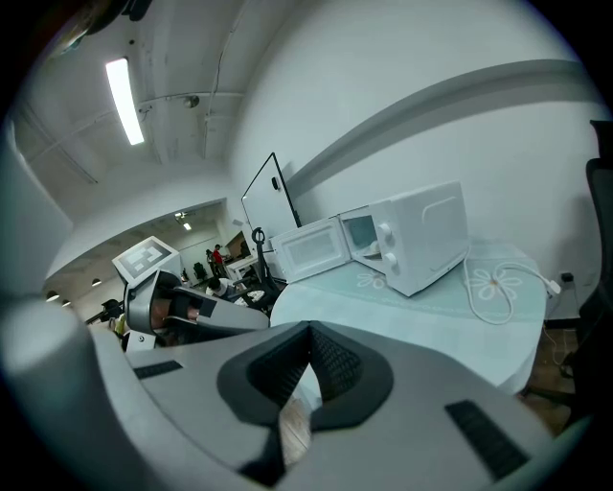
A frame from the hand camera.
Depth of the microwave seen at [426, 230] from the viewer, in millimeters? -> 288
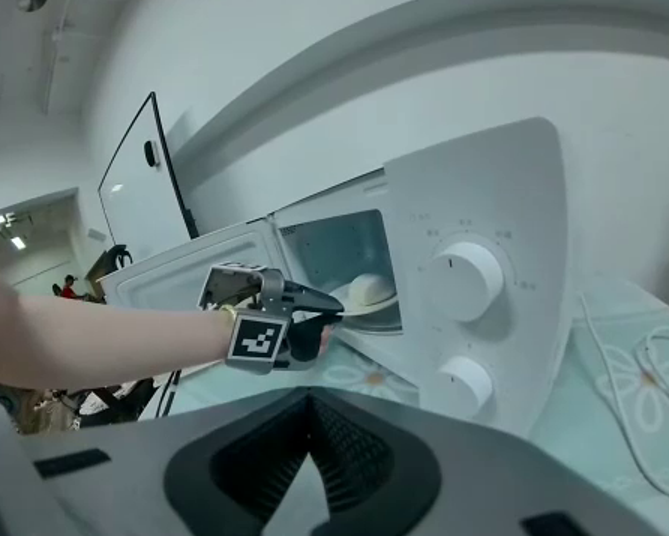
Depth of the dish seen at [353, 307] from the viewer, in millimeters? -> 374
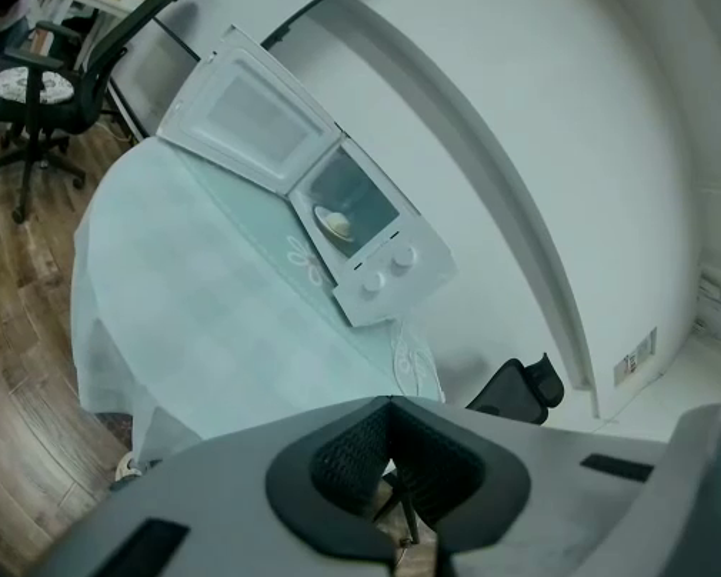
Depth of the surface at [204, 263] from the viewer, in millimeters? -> 270
